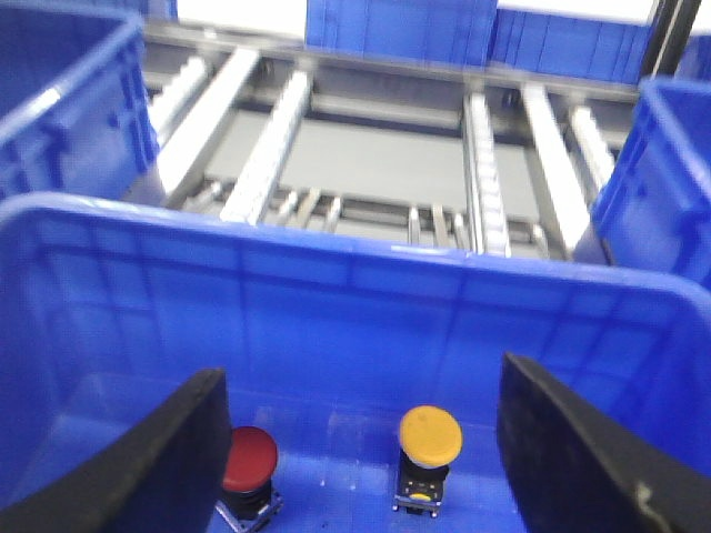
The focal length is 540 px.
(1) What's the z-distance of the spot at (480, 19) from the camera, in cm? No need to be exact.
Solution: about 107 cm
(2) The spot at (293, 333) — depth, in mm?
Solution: about 366 mm
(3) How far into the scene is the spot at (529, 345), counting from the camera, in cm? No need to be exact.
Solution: about 35 cm
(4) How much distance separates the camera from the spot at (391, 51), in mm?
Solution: about 1103 mm
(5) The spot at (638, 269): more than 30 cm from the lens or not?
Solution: yes
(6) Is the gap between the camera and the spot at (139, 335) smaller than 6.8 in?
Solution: no
